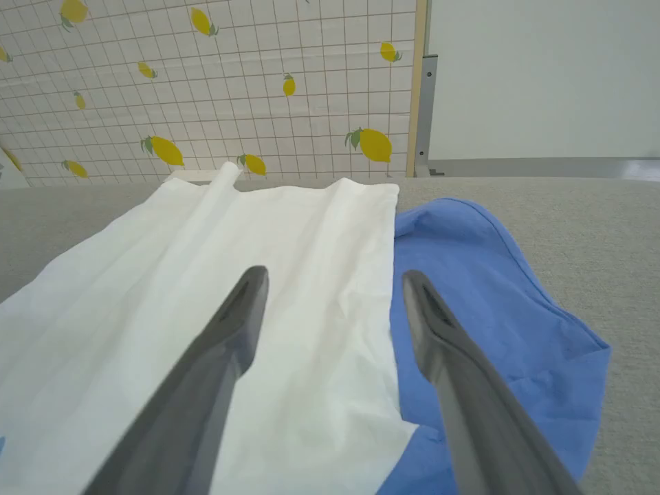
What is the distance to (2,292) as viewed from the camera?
0.925 feet

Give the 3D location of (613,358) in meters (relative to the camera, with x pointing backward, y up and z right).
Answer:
(-0.194, -0.064, 0.163)

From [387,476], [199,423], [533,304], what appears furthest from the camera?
[533,304]

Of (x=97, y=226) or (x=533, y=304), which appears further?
(x=97, y=226)

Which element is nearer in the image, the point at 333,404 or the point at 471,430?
the point at 471,430

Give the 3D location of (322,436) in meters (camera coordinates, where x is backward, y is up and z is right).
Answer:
(-0.174, -0.097, -0.004)

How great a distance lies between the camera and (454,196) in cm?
35.8

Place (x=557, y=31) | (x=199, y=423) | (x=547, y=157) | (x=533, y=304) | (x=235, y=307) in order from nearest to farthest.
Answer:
(x=199, y=423)
(x=235, y=307)
(x=533, y=304)
(x=557, y=31)
(x=547, y=157)

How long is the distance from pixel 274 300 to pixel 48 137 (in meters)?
1.164

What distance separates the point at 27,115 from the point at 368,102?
0.992m

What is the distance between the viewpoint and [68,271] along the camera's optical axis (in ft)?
0.940

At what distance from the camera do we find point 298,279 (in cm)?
25.3

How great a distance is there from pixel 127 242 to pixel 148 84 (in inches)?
28.39

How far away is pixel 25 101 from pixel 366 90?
3.166 feet

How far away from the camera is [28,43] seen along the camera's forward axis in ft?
2.673

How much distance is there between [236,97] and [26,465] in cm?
83.6

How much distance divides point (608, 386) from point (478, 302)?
0.260 ft

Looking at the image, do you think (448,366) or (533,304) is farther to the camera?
(533,304)

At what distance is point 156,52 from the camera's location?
79.7cm

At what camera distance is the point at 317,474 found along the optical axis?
0.530 feet

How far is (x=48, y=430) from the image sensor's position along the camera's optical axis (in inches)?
7.33

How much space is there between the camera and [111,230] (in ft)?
1.105

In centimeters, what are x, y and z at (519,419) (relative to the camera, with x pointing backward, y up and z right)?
(-6.1, -3.1, 3.4)
